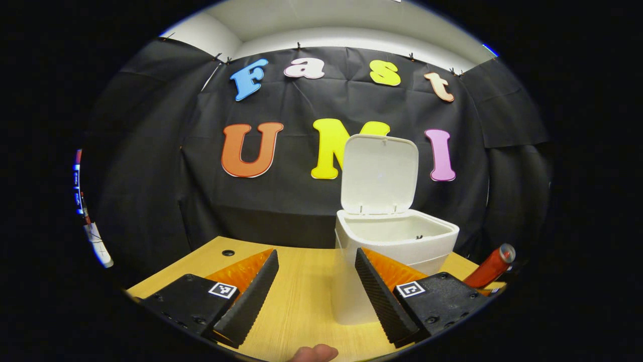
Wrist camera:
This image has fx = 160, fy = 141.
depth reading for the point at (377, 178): 33.5 centimetres
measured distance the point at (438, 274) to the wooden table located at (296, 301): 36.1 centimetres
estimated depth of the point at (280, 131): 60.9 centimetres
